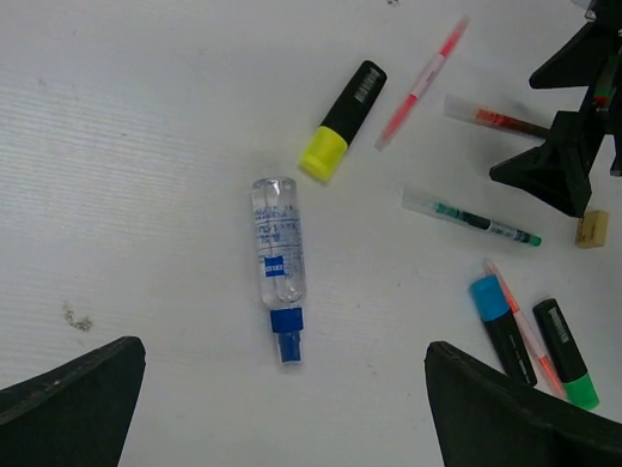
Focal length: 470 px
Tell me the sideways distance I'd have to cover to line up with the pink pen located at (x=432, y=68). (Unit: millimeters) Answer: 116 millimeters right
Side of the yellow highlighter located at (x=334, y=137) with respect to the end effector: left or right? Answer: right
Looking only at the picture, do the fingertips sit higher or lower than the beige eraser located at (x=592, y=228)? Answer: lower
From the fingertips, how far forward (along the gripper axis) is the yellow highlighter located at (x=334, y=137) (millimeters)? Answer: 229 millimeters
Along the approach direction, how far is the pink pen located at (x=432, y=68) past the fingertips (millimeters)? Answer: 315 millimeters
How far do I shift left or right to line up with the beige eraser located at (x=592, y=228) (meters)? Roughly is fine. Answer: 0.27 meters right
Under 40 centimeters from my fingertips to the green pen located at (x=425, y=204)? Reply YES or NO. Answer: YES
